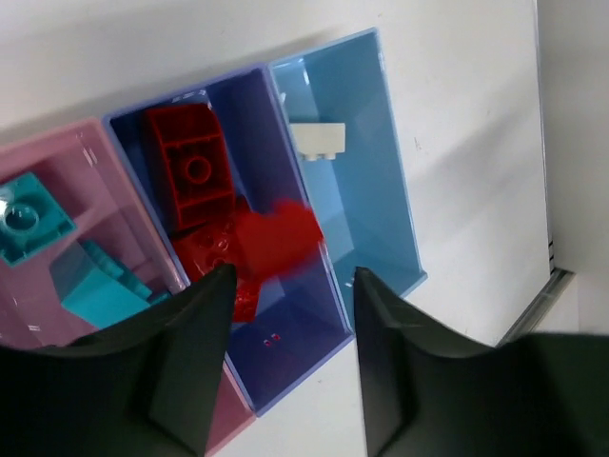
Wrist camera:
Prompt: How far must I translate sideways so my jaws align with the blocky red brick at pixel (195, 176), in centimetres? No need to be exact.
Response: left: 5 centimetres

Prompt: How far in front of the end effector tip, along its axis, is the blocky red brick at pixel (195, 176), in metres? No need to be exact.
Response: 0.06 metres

